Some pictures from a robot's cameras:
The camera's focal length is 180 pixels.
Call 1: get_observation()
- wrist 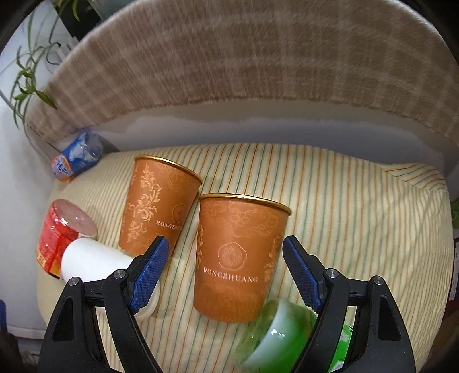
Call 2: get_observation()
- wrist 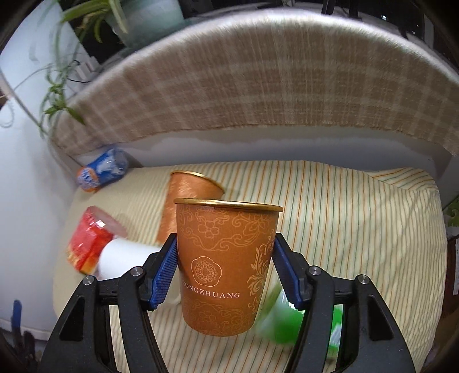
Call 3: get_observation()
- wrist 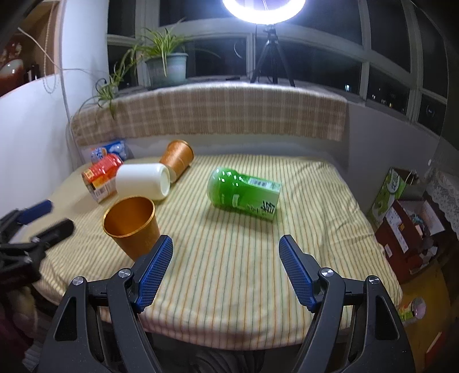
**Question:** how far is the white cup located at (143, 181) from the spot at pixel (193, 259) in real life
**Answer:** 0.166 meters

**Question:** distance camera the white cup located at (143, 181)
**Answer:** 0.294 meters

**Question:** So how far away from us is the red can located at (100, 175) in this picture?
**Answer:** 0.304 meters

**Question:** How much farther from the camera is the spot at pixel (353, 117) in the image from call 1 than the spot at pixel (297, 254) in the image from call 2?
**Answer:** 0.055 meters

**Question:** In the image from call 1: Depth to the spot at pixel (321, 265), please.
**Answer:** 0.079 meters

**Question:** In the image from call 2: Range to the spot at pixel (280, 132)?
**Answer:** 0.223 meters

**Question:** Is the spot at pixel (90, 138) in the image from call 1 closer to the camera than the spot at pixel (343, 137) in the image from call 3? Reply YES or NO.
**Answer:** YES

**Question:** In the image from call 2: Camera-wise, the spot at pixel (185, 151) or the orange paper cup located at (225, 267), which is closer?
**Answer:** The orange paper cup located at (225, 267)

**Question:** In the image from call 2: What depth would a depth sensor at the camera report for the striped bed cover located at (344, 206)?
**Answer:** 0.186 meters

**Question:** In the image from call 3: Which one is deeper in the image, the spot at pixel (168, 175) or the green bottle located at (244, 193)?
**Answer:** The spot at pixel (168, 175)

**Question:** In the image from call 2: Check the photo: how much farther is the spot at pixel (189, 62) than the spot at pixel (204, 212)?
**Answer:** 0.065 meters

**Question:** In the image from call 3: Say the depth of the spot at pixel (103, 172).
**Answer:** 0.310 meters

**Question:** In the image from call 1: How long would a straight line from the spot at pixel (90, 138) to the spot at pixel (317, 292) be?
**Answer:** 0.374 meters

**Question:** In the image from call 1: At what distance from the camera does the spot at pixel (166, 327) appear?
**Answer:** 0.135 meters

